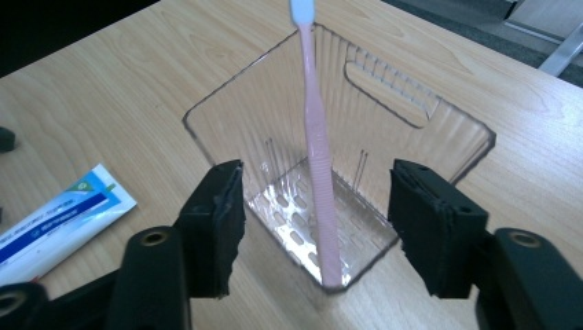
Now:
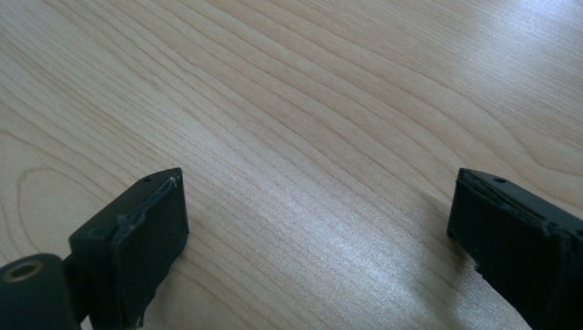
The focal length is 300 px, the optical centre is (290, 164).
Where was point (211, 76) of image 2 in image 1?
out of view
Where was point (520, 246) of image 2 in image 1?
on the gripper
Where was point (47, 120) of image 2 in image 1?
out of view
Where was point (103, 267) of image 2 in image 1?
on the gripper
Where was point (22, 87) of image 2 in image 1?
out of view
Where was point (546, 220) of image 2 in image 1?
on the gripper
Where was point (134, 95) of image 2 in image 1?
out of view
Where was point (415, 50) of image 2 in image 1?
out of view
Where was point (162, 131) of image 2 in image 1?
out of view
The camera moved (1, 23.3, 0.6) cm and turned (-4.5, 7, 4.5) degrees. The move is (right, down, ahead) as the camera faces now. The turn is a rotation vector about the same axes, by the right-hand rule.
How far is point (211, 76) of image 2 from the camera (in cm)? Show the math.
Same point in image 1: out of view, so can't triangulate
Estimated depth: about 13.2 cm
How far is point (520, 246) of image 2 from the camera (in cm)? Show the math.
Same point in image 1: it moves with the camera, so can't triangulate
Estimated depth: about 6.2 cm
